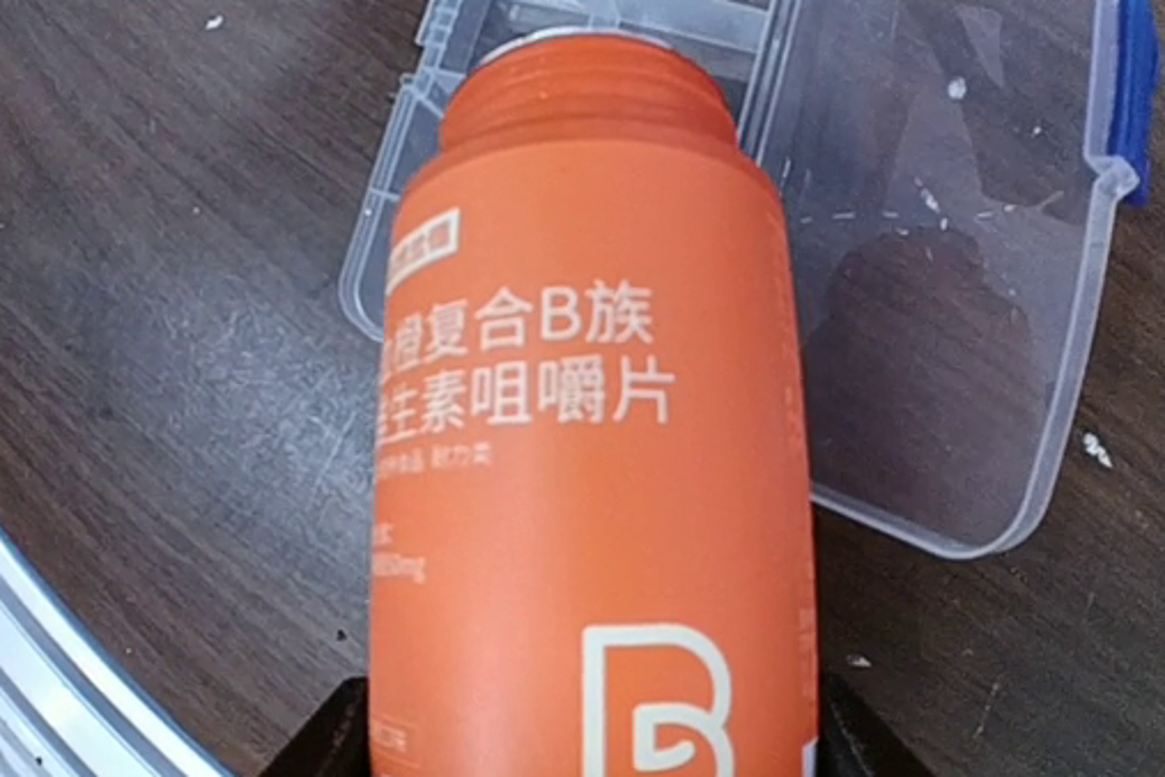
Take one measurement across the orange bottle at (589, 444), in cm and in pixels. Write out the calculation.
Real size ~ 4.7 cm
Opposite edges: (377, 444), (805, 444)
Apparent size = 805 - 377 = 428 px
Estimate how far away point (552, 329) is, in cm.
7.4
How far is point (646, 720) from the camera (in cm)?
6.2
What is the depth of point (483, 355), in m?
0.07
